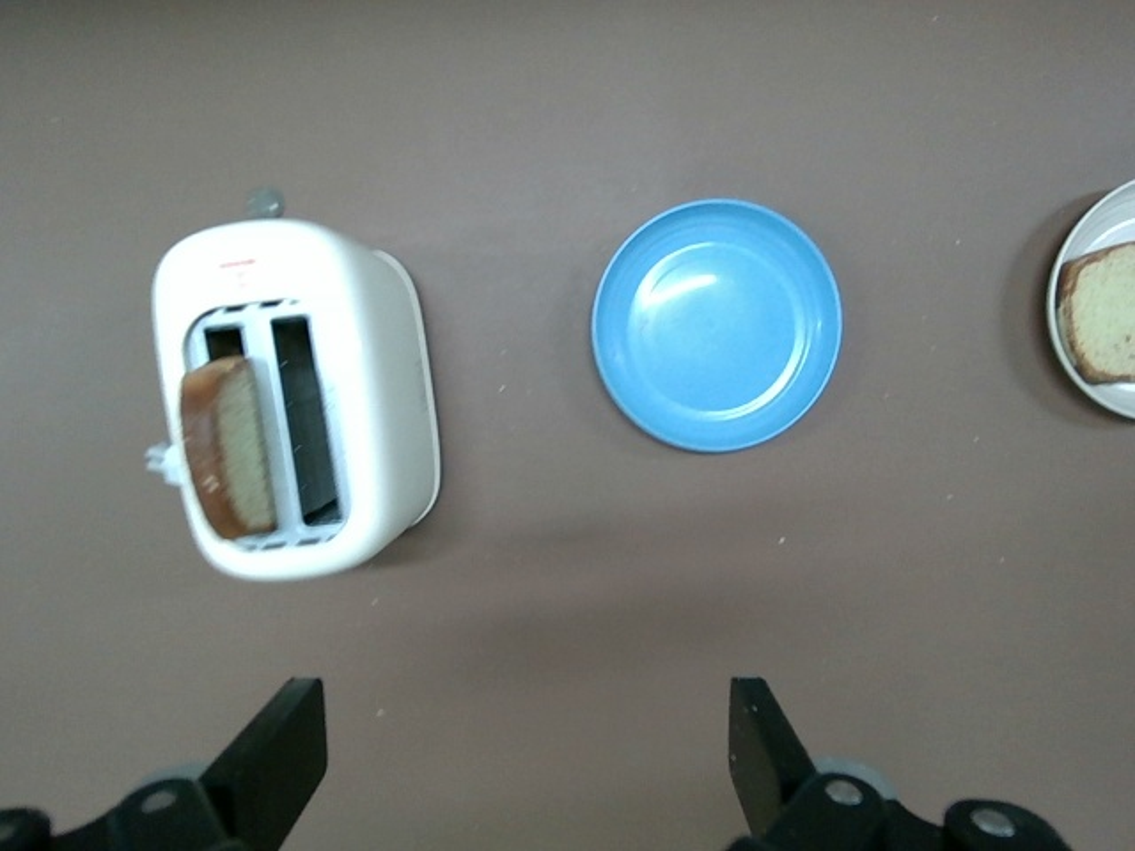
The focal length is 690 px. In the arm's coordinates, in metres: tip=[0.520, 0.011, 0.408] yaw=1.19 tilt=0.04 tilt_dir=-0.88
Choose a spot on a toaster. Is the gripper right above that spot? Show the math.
Toaster: at (293, 415)
Where the gripper would land: (570, 446)
Gap right in the image ≈ -0.170 m
Gap up in the image ≈ 0.044 m
Image right, in the arm's axes = (cos(yaw), sin(yaw)) = (cos(1.19), sin(1.19)) = (0.372, 0.928)
Image up, in the arm's axes = (-sin(yaw), cos(yaw)) = (-0.928, 0.372)
Move = gap right × image right + gap up × image up = -0.170 × (0.372, 0.928) + 0.044 × (-0.928, 0.372) = (-0.104, -0.141) m
Goal = tip + move = (0.520, 0.011) + (-0.104, -0.141) = (0.416, -0.130) m
Distance to move = √((-0.104)² + (-0.141)²) = 0.175 m
Lined up (within 0.02 m)? 0.175 ≥ 0.02, so no
